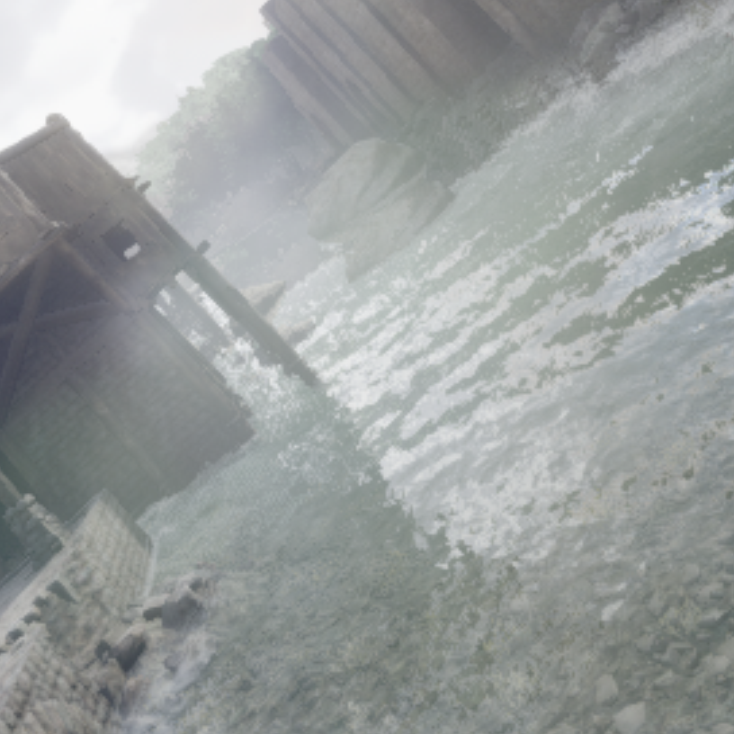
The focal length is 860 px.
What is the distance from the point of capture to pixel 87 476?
23295 mm

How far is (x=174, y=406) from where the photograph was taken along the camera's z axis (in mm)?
23644

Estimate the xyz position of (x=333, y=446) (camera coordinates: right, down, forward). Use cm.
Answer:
(-77, 140, 1744)

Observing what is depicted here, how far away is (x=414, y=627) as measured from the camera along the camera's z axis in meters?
9.79

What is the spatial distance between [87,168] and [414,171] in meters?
20.4

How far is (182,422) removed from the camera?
23744mm

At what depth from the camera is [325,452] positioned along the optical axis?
1746 centimetres

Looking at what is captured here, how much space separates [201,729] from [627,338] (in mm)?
7179

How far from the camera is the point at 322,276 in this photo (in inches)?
1597

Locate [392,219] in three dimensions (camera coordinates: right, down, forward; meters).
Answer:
(1.02, -6.79, 39.32)

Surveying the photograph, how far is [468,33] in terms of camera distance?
4007cm

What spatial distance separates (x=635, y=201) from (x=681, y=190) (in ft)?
4.62

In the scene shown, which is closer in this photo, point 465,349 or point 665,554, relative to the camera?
point 665,554

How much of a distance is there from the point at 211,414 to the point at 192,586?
33.2 ft

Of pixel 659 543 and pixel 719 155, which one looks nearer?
pixel 659 543

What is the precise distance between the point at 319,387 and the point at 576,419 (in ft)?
37.6

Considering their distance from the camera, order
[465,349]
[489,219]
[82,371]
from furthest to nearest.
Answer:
[489,219] > [82,371] > [465,349]

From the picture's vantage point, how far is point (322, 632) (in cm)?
1106

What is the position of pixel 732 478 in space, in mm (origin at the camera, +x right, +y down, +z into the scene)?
(2998, 823, 8454)

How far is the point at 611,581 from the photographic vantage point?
27.4 feet

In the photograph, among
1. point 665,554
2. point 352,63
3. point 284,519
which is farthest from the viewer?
point 352,63

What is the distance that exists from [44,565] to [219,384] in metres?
9.93

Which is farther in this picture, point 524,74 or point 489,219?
point 524,74
